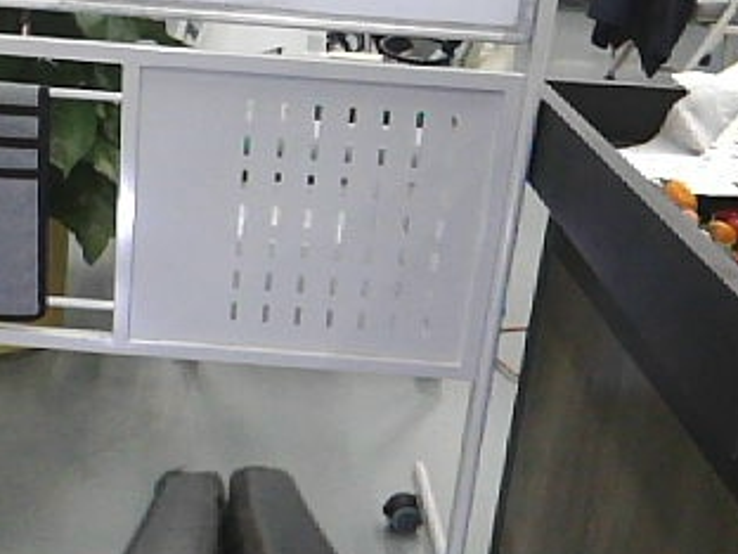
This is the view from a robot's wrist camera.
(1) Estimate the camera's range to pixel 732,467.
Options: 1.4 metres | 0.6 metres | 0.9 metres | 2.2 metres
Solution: 0.9 metres
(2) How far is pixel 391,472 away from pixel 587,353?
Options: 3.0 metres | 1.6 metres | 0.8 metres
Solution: 0.8 metres
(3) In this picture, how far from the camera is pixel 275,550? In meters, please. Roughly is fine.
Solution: 0.1 metres
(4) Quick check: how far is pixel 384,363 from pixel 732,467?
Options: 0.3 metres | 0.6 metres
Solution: 0.6 metres
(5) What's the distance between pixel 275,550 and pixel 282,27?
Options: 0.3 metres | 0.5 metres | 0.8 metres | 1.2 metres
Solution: 1.2 metres
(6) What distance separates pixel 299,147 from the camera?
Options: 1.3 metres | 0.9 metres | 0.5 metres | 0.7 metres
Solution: 1.3 metres
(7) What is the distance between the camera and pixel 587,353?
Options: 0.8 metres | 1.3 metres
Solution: 1.3 metres
